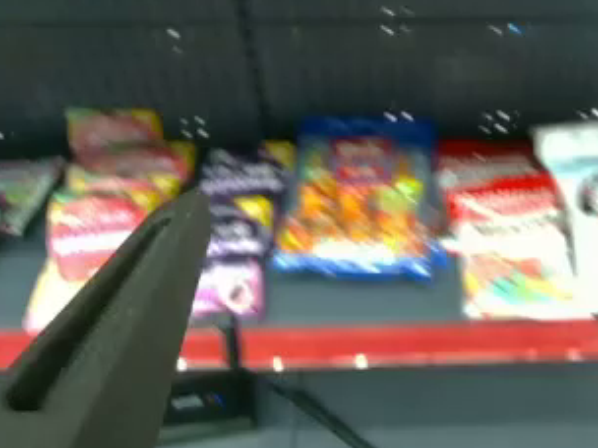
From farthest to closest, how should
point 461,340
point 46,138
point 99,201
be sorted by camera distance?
point 46,138
point 99,201
point 461,340

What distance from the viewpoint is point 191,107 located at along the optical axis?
0.82 metres

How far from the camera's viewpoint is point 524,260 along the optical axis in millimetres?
632

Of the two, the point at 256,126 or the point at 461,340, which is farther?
the point at 256,126

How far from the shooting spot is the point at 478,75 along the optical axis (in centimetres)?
74.0

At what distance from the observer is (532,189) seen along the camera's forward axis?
66.4 cm

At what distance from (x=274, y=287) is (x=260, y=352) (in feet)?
0.22

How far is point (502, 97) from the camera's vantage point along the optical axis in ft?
2.49

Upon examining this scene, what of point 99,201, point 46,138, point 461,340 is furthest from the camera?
point 46,138

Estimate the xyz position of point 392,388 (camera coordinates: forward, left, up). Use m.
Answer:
(1.006, -0.148, -0.261)

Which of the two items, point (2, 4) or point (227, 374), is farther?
point (227, 374)

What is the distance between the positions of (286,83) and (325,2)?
0.372 feet

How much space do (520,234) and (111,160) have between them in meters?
0.49

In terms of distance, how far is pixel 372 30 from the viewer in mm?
719

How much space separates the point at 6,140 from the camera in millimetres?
894

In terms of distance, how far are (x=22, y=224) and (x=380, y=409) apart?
1.810ft

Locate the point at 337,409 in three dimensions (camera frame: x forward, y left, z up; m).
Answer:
(0.993, -0.061, -0.288)

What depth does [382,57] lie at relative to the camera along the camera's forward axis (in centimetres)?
74.1

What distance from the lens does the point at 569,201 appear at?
0.65m

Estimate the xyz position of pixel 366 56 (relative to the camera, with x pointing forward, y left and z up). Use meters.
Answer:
(0.742, -0.079, 0.191)

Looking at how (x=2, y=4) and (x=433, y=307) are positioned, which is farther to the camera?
(x=2, y=4)

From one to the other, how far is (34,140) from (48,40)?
155 millimetres

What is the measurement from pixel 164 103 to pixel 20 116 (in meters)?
0.18
